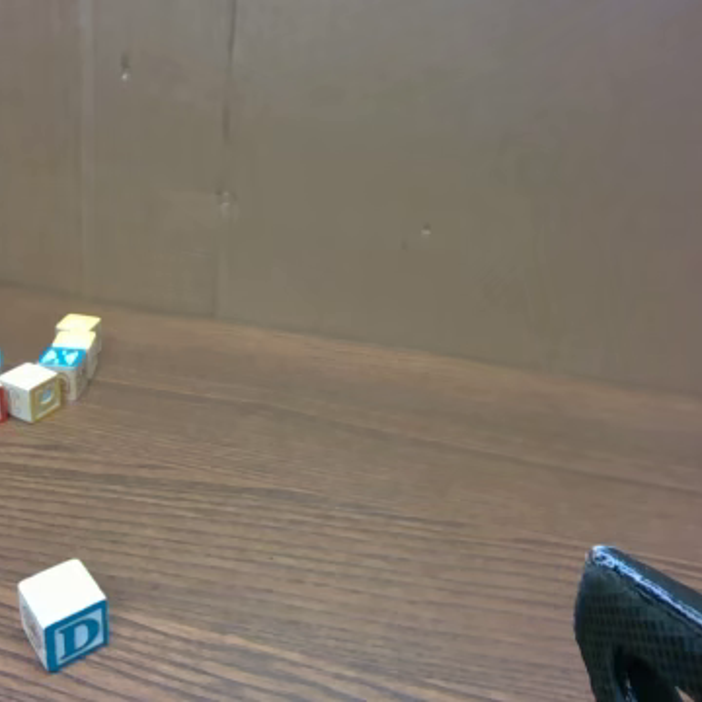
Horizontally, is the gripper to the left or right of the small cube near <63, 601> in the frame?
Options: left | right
right

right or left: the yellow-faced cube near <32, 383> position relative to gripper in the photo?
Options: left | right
left

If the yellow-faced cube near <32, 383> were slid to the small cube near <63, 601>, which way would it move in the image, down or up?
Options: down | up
down

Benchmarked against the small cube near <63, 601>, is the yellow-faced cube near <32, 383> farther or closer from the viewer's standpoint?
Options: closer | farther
farther

